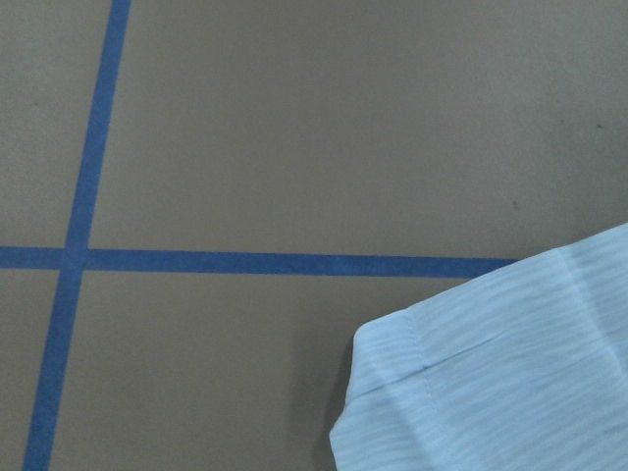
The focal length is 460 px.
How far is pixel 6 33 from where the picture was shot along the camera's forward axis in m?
0.236

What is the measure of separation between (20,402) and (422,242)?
0.610ft

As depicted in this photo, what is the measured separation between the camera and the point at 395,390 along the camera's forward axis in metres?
0.190

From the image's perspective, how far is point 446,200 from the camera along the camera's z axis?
0.736 feet

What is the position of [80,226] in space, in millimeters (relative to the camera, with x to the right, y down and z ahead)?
(-106, -6, 208)

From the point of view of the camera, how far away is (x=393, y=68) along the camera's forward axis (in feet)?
0.806

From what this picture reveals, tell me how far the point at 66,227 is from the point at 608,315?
9.83 inches

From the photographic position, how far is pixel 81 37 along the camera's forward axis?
0.781ft

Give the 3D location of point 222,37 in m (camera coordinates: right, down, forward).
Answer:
(-0.049, -0.107, 0.244)

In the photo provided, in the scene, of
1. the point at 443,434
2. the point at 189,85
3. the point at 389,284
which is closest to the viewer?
the point at 443,434

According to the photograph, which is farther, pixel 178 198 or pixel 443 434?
pixel 178 198

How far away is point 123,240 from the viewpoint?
0.207m

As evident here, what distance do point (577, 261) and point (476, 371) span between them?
73 mm

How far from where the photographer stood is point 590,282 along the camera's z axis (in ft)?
0.692

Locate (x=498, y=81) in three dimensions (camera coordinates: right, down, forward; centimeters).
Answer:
(10.0, -8.5, 24.8)

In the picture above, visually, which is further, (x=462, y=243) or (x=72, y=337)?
(x=462, y=243)

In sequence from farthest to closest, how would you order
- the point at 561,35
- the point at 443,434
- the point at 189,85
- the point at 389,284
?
the point at 561,35 > the point at 189,85 > the point at 389,284 > the point at 443,434

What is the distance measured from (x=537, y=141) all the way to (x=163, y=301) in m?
0.202

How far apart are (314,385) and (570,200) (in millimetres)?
156

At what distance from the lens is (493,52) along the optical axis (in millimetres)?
253

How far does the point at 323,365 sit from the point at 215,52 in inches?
6.65

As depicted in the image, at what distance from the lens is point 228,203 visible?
0.216 m

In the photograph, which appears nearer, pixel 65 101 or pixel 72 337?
pixel 72 337
